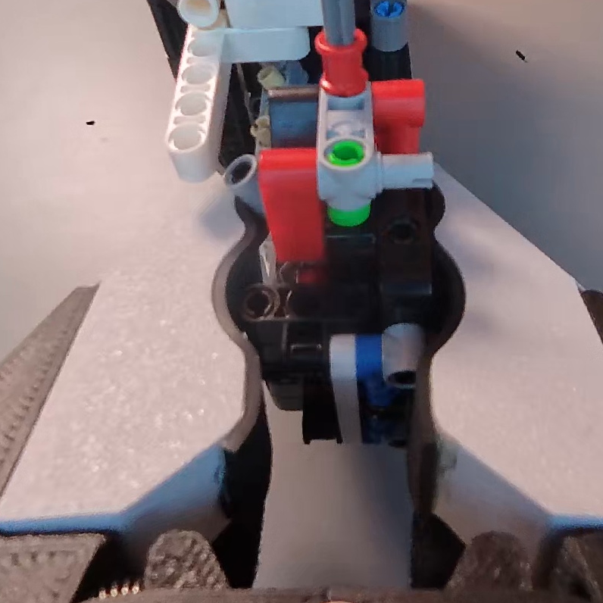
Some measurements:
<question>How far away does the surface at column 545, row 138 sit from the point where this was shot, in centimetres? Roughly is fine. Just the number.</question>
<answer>23</answer>
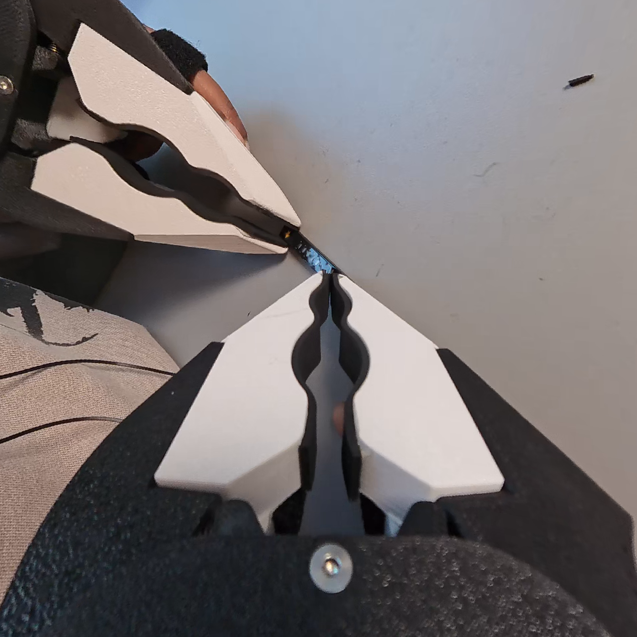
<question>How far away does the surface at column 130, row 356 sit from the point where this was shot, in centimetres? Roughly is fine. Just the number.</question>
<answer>22</answer>
